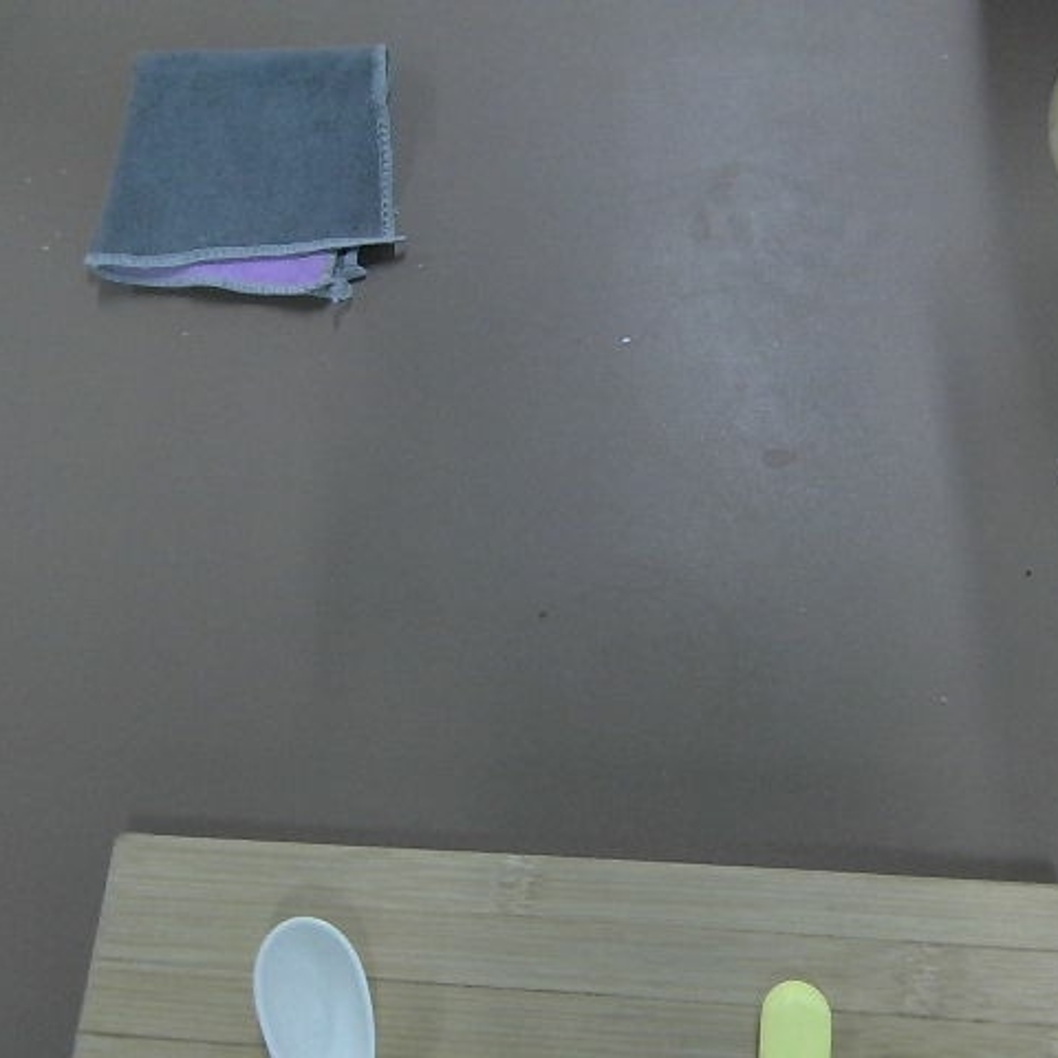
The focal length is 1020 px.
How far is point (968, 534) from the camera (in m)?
0.392
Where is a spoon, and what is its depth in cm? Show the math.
Location: (309, 975)
Edge pixels: (254, 987), (366, 987)
Size in the image = 366 − 254 = 112 px
Physical size ≈ 3.5 cm
Distance from the camera = focal length × physical size / size in the image = 1020 × 3.5 / 112 = 31.9 cm
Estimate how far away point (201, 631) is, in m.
0.397
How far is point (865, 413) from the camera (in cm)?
41.2
